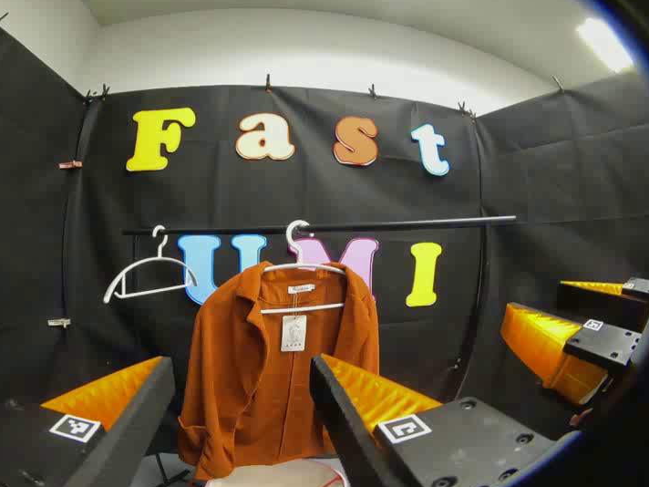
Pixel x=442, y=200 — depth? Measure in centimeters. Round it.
That's 122 cm.

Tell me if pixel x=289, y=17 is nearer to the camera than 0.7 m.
no

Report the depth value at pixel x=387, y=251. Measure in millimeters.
The camera is 1165 mm from pixel x=387, y=251.

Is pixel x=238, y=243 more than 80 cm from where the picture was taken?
yes

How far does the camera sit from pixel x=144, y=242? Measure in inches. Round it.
Maybe 39 in.

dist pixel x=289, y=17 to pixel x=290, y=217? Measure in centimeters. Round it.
Around 195 cm.

